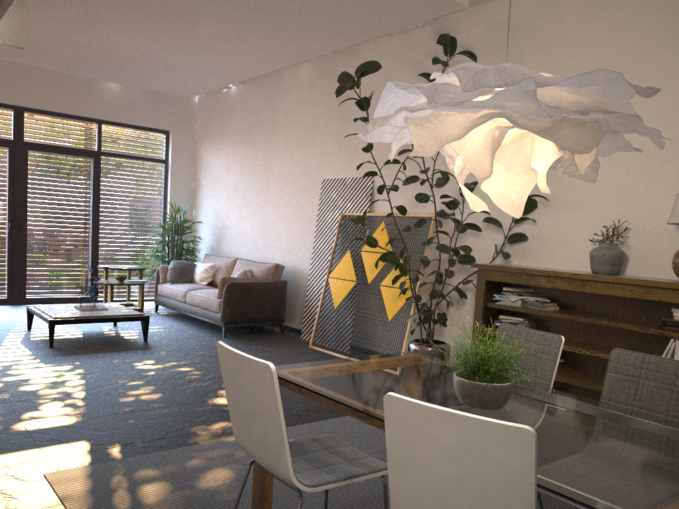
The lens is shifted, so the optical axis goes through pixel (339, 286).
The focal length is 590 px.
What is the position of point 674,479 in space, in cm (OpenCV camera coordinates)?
(95, 55, 166)

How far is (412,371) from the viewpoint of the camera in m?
2.81

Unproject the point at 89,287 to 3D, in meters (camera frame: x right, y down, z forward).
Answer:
(-2.87, 0.01, 6.75)

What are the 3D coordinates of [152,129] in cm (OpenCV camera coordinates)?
(-311, -262, 978)

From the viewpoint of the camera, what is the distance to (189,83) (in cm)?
868

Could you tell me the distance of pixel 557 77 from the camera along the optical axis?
1874 mm

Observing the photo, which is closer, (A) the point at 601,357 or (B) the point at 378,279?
(A) the point at 601,357

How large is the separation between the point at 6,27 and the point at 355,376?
184 centimetres

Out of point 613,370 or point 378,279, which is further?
point 378,279

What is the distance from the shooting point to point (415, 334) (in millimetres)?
6148

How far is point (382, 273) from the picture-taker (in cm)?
623

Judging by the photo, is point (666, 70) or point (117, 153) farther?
point (117, 153)

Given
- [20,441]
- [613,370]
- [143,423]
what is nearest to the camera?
[613,370]

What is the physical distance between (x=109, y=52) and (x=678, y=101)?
20.7ft

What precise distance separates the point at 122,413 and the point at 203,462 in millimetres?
1092

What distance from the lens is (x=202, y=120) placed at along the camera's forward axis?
32.7ft

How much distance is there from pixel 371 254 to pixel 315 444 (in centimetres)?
410

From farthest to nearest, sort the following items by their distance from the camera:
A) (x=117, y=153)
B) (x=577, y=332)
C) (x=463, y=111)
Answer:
(x=117, y=153) > (x=577, y=332) > (x=463, y=111)

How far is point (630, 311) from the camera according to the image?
4.38 metres

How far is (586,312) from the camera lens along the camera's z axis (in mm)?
4645

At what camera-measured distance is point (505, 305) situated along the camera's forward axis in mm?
4854

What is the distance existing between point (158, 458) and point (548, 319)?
10.7 feet

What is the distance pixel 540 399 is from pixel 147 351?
4678mm
